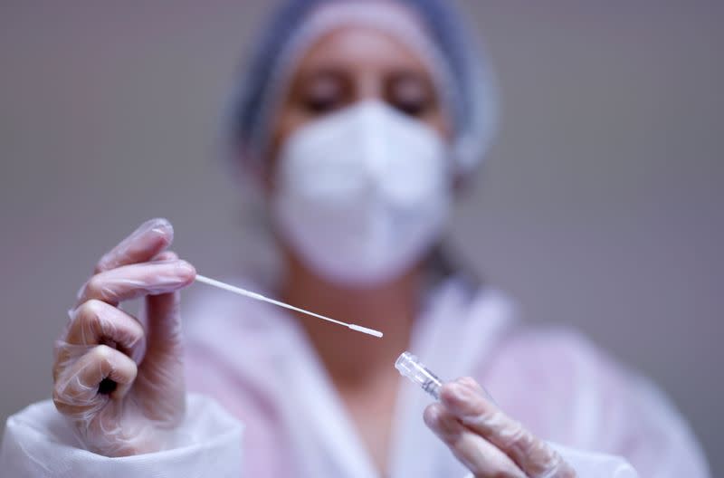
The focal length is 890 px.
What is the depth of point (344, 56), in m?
0.748
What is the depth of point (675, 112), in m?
0.976
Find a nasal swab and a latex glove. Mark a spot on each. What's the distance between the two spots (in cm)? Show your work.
Nasal swab: pixel (280, 303), depth ≈ 50.7 cm
Latex glove: pixel (125, 349), depth ≈ 51.6 cm
Offset across the image ≈ 9.4 cm
Depth offset = 51.6 − 50.7 = 0.9 cm
Total distance = √(offset across the image² + depth offset²) = √(9.4² + 0.9²) = 9.4 cm
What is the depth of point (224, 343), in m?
0.730
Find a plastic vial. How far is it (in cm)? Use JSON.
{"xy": [418, 374], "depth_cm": 51.2}
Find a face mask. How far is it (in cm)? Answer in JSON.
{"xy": [361, 192], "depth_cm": 70.2}
